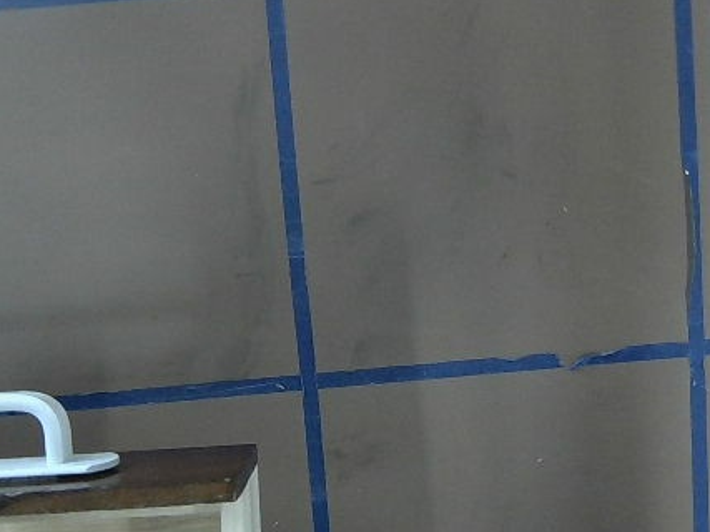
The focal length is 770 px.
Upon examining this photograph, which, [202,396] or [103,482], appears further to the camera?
[202,396]

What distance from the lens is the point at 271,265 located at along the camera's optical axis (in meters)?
0.463

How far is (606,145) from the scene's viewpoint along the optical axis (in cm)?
46.2

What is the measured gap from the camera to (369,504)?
473mm

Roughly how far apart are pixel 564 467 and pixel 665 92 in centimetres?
23.5

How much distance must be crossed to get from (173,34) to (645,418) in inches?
14.43

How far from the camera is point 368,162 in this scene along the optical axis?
46.0 centimetres

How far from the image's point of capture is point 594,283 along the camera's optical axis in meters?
0.467

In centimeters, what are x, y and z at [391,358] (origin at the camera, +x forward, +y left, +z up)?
(46.8, -2.2, -5.6)

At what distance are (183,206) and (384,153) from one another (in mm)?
124

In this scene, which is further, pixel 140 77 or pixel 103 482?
pixel 140 77

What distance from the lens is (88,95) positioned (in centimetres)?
45.5

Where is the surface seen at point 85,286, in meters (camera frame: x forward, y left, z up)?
(0.462, 0.162, -0.013)

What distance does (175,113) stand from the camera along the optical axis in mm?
456

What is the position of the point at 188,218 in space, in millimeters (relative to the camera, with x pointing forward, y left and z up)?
(460, 99, 28)

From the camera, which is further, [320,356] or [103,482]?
[320,356]

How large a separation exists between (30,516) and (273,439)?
0.648 ft

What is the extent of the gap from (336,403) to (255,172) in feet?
0.486

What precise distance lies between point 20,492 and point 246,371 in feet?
0.629

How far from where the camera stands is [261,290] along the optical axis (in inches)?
18.26

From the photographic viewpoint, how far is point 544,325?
1.535 ft
